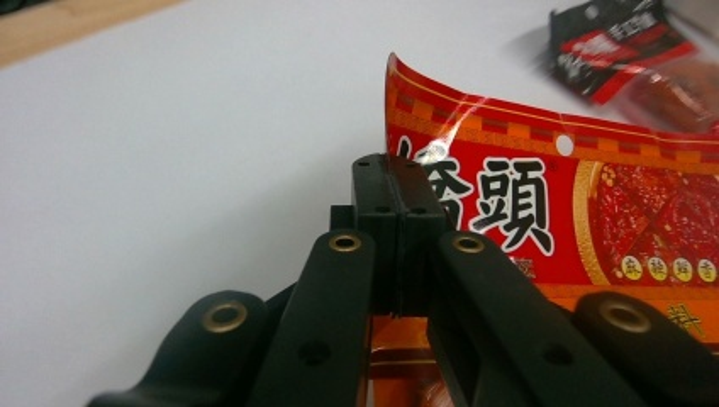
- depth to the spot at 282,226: 17.3cm
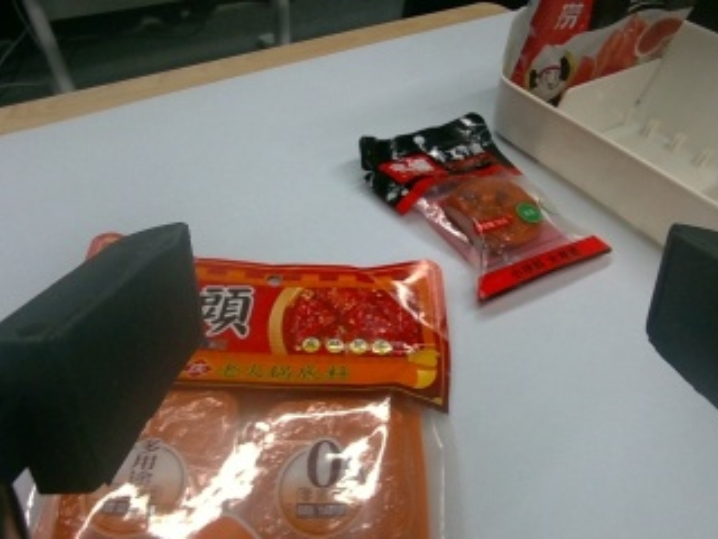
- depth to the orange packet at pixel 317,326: 25.0cm
